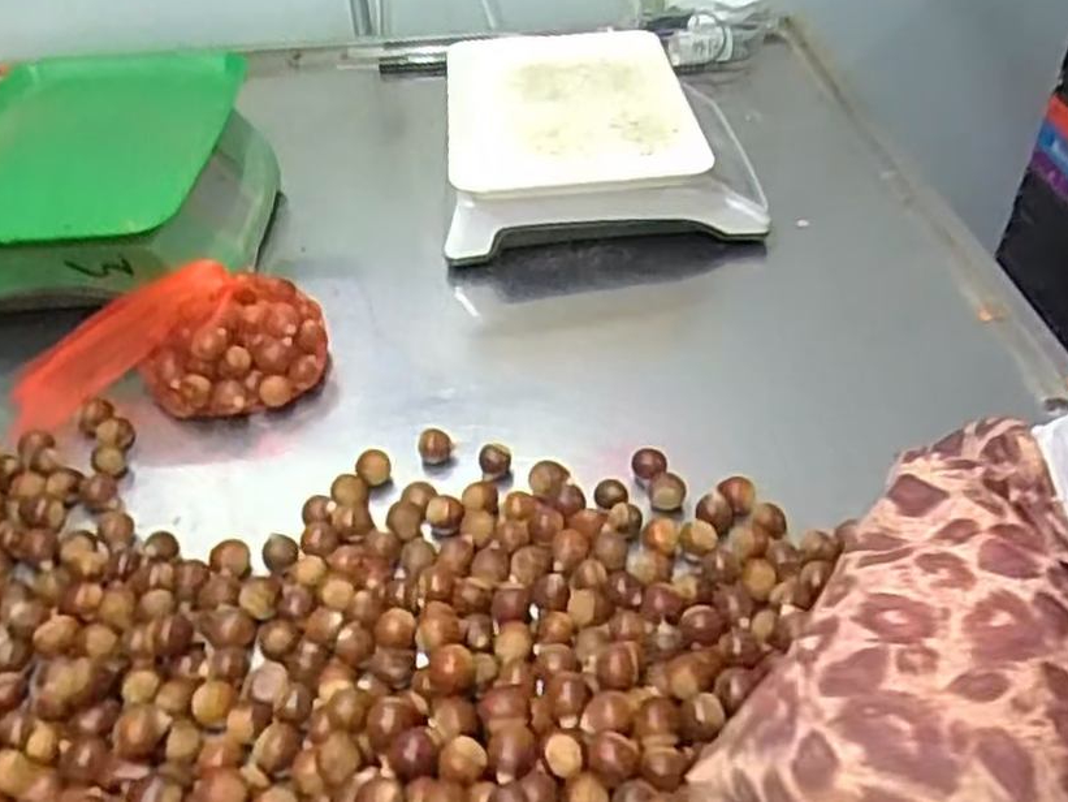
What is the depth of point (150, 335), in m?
0.643
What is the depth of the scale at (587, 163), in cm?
87.5
